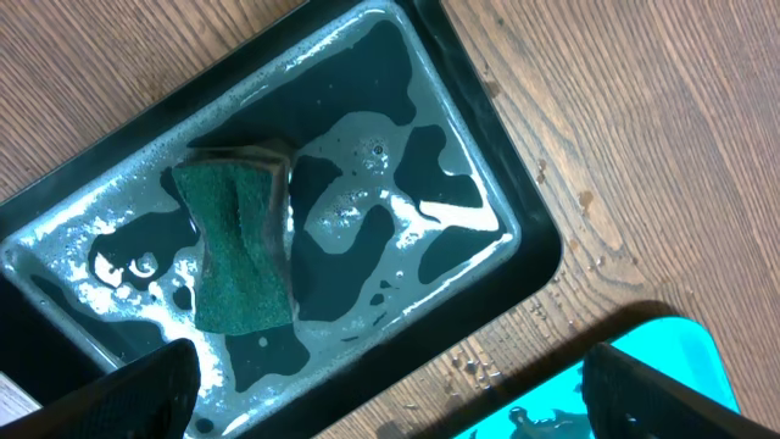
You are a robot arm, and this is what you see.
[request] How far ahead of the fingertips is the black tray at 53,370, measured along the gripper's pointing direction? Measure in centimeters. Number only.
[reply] 8.0
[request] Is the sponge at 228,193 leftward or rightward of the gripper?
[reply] left
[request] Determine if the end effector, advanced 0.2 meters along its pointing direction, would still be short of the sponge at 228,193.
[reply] No.
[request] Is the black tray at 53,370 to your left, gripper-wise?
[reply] Yes.
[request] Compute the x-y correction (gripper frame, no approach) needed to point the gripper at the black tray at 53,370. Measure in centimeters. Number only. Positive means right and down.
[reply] (-17.9, 9.1)
